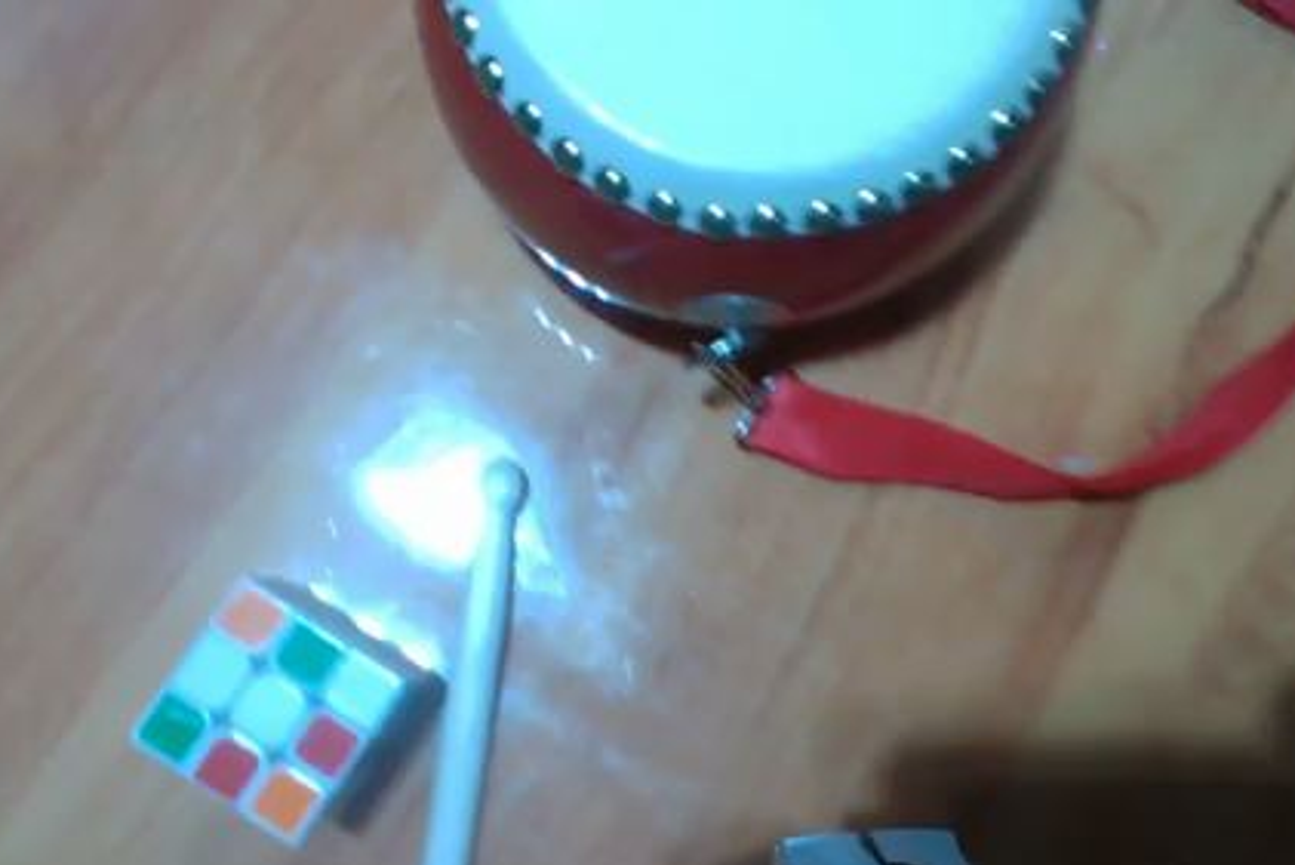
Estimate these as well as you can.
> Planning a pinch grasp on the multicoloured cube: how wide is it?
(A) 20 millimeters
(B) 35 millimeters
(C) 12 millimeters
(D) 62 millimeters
(D)
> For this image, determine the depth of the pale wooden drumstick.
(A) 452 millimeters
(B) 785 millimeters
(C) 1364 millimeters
(A)
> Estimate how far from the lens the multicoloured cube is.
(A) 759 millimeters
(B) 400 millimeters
(B)
